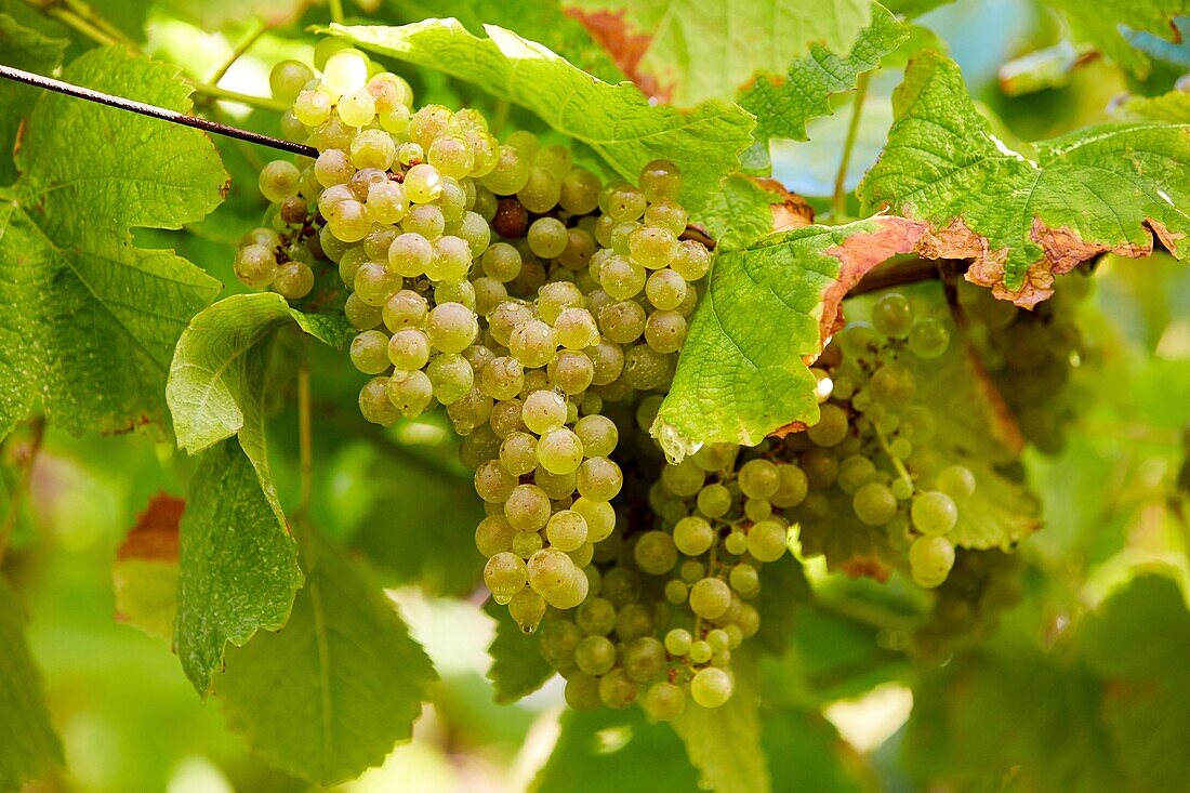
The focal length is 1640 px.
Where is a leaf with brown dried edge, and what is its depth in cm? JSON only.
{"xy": [772, 330], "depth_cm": 40.6}
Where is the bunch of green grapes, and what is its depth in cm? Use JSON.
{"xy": [489, 302], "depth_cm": 42.5}
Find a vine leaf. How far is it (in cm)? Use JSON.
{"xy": [578, 102], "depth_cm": 42.6}
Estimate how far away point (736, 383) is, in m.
0.404
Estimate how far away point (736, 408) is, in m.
0.400
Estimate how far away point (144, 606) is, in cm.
52.0
